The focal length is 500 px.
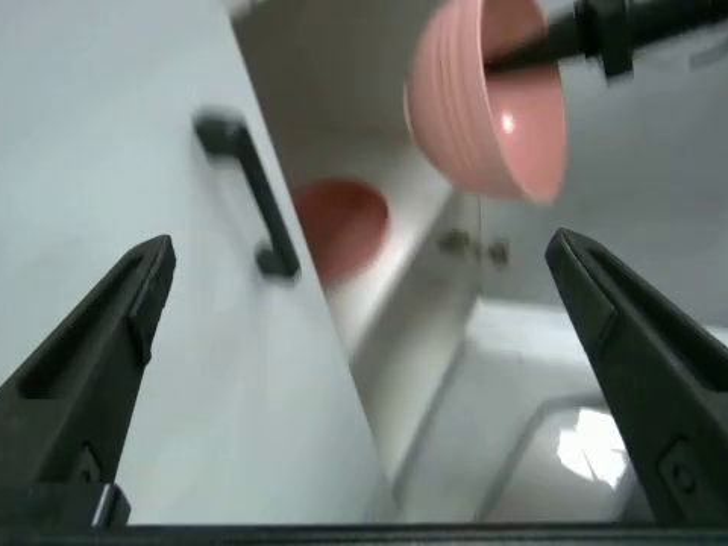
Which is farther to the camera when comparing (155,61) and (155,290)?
(155,61)

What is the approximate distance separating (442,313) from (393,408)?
0.185 metres

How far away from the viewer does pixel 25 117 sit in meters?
0.140

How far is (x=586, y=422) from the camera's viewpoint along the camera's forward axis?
2.512ft

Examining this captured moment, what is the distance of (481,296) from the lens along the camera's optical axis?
808 millimetres

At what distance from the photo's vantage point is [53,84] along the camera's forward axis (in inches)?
5.74

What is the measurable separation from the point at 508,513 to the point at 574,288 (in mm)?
670

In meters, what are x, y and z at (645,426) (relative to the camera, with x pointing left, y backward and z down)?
(-0.054, -0.098, 0.029)

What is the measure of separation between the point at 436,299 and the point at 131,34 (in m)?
0.694

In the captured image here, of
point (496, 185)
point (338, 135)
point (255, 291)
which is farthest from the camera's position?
point (338, 135)

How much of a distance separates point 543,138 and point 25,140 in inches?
14.82

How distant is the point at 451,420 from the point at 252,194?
0.649m

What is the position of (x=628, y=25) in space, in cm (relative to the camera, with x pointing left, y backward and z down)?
(-17.5, -34.1, -16.5)

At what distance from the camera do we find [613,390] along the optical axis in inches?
4.29

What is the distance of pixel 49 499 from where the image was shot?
0.060 meters

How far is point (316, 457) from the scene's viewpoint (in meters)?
0.357

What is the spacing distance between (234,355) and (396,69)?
46.8 cm

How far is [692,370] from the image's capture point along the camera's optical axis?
95 millimetres

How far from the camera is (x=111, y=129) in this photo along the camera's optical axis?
0.168 m

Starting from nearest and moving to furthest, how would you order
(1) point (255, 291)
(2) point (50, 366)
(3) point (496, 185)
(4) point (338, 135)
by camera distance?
(2) point (50, 366) → (1) point (255, 291) → (3) point (496, 185) → (4) point (338, 135)

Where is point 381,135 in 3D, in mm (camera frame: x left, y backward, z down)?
(-22, -680, -186)

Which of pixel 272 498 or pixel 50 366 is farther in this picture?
pixel 272 498

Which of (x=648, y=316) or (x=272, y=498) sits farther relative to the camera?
(x=272, y=498)
